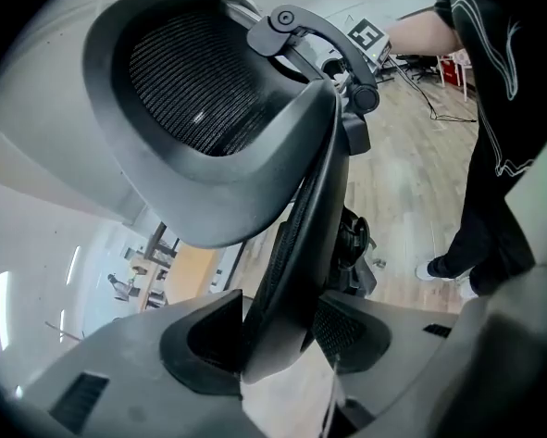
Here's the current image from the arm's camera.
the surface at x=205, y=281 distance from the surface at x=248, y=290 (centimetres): 89.0
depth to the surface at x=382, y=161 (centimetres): 110.4
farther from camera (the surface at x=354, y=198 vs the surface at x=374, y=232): surface at x=354, y=198
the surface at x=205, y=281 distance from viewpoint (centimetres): 62.1
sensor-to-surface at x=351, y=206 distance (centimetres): 110.8
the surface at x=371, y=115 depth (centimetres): 155.0
